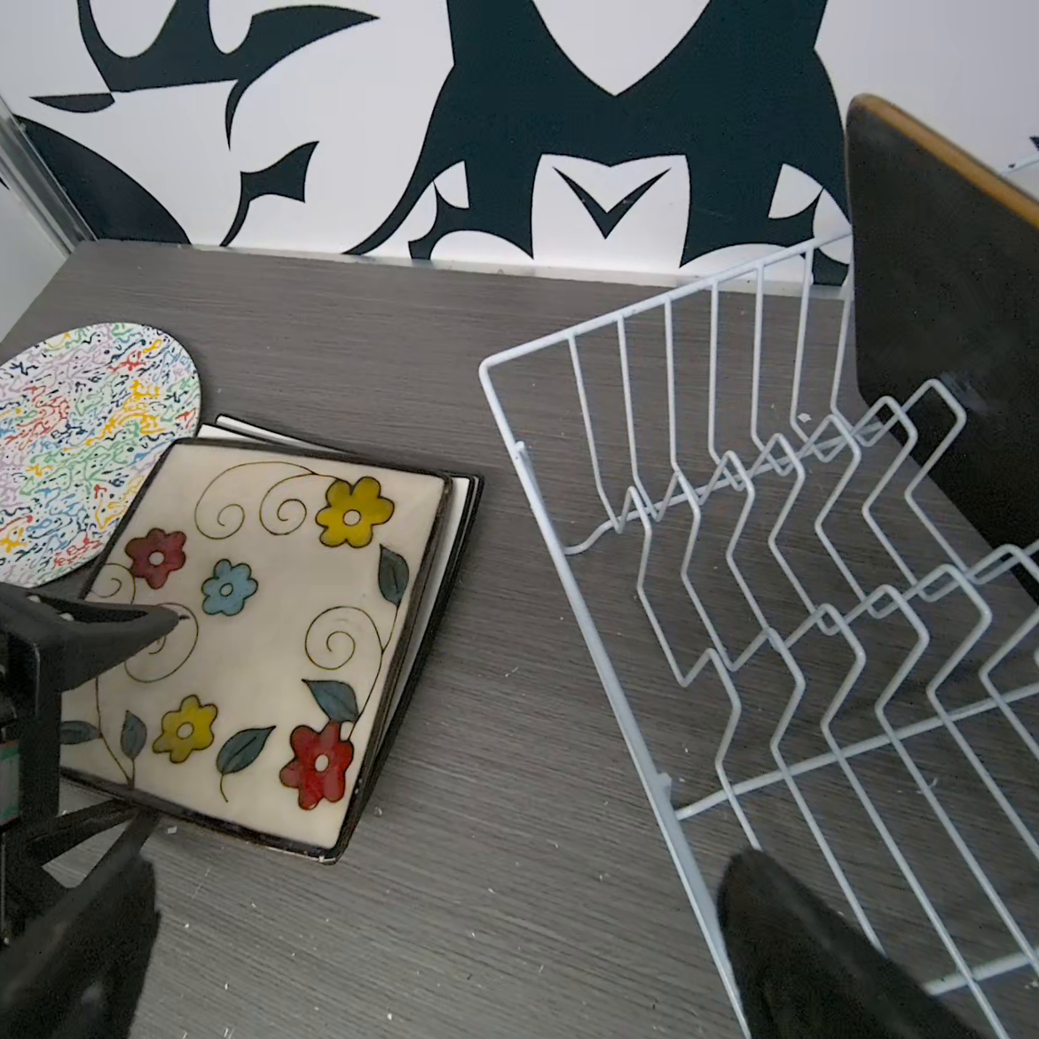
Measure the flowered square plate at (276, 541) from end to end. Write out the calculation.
True size ≈ 21.3 cm
Edges: (200, 820), (293, 449)
Size in the image = √((293 − 200)² + (820 − 449)²) = 382 px
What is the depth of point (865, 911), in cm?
26.1
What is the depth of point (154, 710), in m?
0.33
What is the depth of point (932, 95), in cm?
35.6
